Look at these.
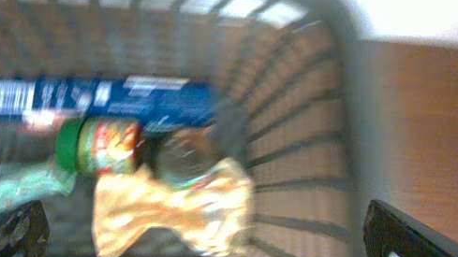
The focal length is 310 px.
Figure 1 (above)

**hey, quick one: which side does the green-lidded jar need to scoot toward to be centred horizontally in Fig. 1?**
right

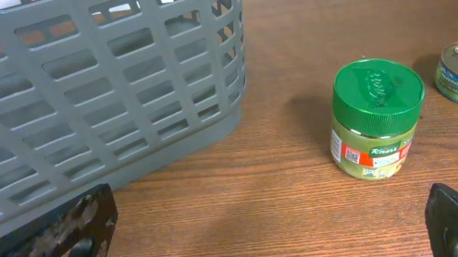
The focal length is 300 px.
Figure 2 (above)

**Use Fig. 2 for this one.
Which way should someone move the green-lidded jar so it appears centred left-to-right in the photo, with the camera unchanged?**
left

